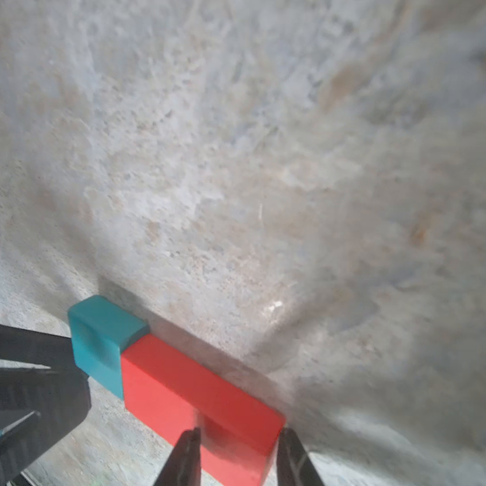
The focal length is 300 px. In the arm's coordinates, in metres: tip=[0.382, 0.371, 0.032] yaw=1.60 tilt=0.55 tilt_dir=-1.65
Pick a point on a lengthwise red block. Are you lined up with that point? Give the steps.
Lengthwise red block: pixel (180, 397)
Spot straight below the gripper: (239, 439)
Offset right in the image ≈ -0.020 m
Offset up in the image ≈ 0.011 m
Image right, in the arm's axes = (cos(yaw), sin(yaw)) = (cos(1.60), sin(1.60)) = (-0.029, 1.000)
Image up, in the arm's axes = (-sin(yaw), cos(yaw)) = (-1.000, -0.029)
Move = offset right × image right + offset up × image up = -0.020 × (-0.029, 1.000) + 0.011 × (-1.000, -0.029) = (-0.010, -0.020) m
Target = tip + move = (0.382, 0.371) + (-0.010, -0.020) = (0.372, 0.351) m
Length of the move = √((-0.010)² + (-0.020)²) = 0.022 m
Lined up (within 0.02 m)? 0.022 ≥ 0.02, so no
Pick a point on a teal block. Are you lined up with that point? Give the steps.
Teal block: pixel (106, 328)
Spot straight below the gripper: (239, 439)
Offset right in the image ≈ -0.056 m
Offset up in the image ≈ 0.021 m
Image right, in the arm's axes = (cos(yaw), sin(yaw)) = (cos(1.60), sin(1.60)) = (-0.029, 1.000)
Image up, in the arm's axes = (-sin(yaw), cos(yaw)) = (-1.000, -0.029)
Move = offset right × image right + offset up × image up = -0.056 × (-0.029, 1.000) + 0.021 × (-1.000, -0.029) = (-0.019, -0.057) m
Target = tip + move = (0.382, 0.371) + (-0.019, -0.057) = (0.363, 0.314) m
Length of the move = √((-0.019)² + (-0.057)²) = 0.060 m
Lined up (within 0.02 m)? 0.060 ≥ 0.02, so no
